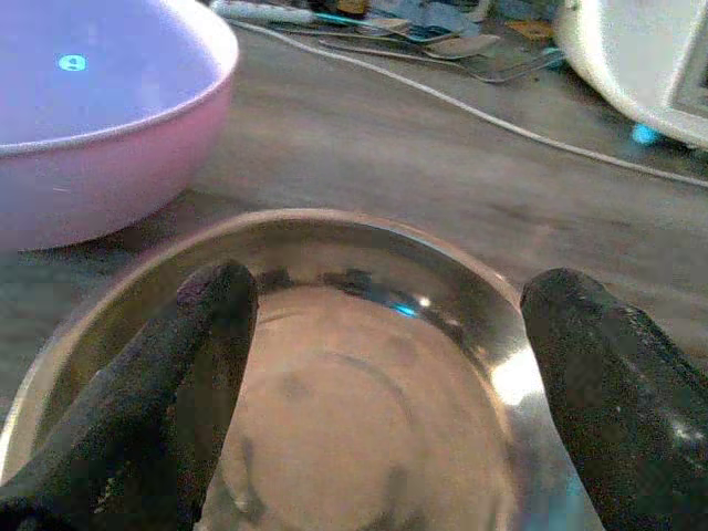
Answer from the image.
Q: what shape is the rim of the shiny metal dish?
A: its rim is round.
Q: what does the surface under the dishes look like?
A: it has a greyish-brown, streaky look a bit like wood grain.
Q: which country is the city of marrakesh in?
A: marrakesh is in morocco.
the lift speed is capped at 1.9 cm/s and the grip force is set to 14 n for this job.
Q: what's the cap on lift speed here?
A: the lift speed is capped at 1.9 cm/s.
Q: how far is it the steel dish at (365, 364) to the spot at pixel (319, 308)
Reply in plain English.
A: Around 0.025 m.
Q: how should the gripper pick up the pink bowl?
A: grip it gently by the rim and keep it level as you lift.
Q: Tell me the distance from the viewpoint to the steel dish at (365, 364). Reply in plain English.
A: About 0.148 m.
